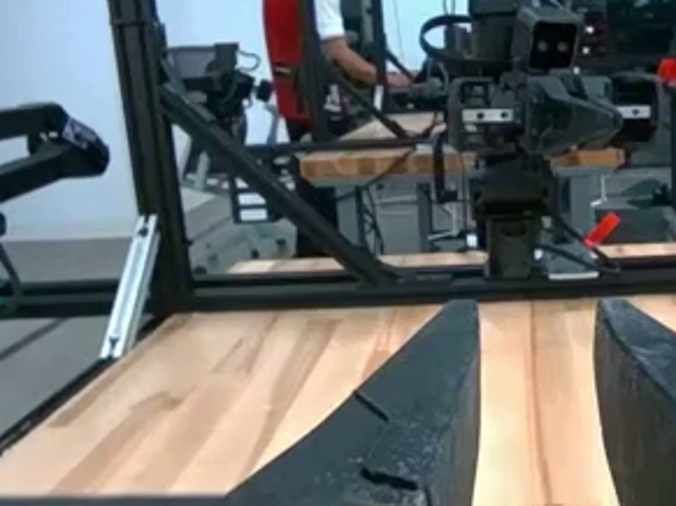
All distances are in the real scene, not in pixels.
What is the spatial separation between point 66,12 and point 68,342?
3.751 m

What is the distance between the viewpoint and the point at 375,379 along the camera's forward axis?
81 mm

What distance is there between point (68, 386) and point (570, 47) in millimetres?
514

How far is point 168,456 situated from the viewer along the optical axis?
555mm

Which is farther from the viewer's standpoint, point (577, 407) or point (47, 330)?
point (47, 330)

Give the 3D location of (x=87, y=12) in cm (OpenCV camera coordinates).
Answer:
(-128.4, -126.2, 418.7)

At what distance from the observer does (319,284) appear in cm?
83.9

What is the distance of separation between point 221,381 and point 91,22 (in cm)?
394.8

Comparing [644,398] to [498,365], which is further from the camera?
[498,365]

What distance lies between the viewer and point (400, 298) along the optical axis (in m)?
0.798

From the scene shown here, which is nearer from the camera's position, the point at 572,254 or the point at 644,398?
the point at 644,398

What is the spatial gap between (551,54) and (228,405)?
1.252 ft

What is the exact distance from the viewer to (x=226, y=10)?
4241mm

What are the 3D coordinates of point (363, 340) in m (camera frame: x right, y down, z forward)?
(0.027, 0.081, 0.721)

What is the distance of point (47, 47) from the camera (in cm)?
428.3

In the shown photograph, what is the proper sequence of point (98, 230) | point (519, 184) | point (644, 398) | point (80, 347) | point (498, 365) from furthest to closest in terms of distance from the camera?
point (98, 230) > point (80, 347) > point (519, 184) > point (498, 365) > point (644, 398)

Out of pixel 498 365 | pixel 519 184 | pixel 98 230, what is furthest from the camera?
pixel 98 230

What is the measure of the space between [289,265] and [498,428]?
473 millimetres

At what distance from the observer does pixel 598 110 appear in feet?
1.772

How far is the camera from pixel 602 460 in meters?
0.465

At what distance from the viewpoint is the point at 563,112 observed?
0.552m

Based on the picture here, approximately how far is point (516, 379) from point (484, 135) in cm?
19.6

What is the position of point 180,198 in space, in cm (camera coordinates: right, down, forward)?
(-15.9, -5.8, 82.9)
